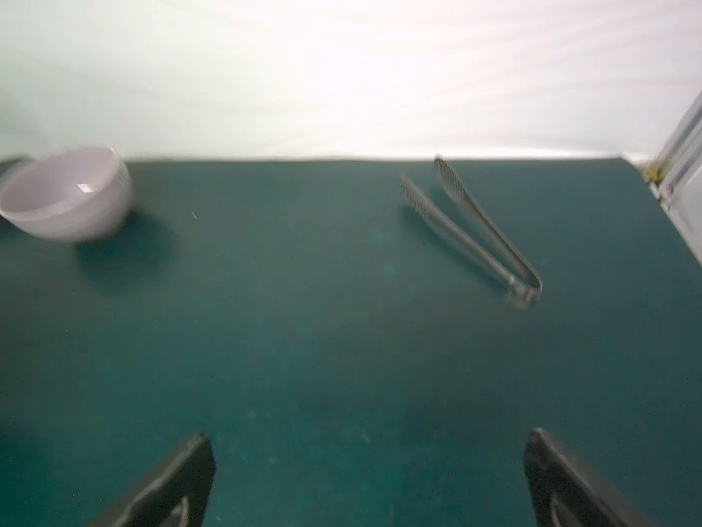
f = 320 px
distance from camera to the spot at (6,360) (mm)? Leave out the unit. 314
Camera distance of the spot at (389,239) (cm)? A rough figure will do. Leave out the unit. 36
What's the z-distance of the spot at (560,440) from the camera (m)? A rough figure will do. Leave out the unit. 0.23
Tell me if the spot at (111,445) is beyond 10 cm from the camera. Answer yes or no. yes
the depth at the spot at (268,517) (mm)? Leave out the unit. 221
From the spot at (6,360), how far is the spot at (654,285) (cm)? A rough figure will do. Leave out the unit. 62
